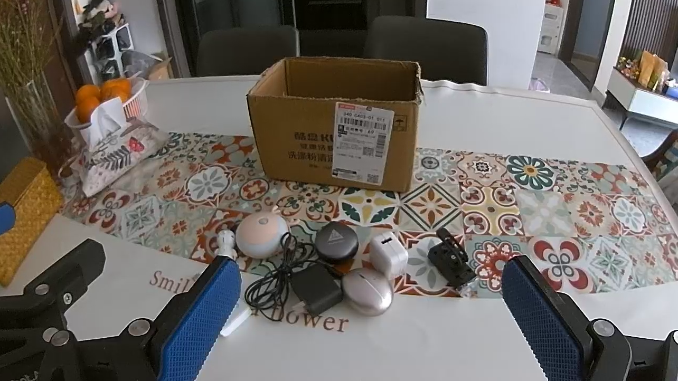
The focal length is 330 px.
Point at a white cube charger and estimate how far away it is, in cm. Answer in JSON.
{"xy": [388, 255], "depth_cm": 34.7}
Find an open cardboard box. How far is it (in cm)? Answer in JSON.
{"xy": [337, 131], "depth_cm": 42.7}
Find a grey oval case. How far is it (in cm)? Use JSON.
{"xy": [367, 291], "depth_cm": 33.0}
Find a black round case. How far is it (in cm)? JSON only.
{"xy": [336, 242], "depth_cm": 38.3}
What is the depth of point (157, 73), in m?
1.643
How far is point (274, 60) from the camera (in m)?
0.871
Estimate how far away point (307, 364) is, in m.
0.288
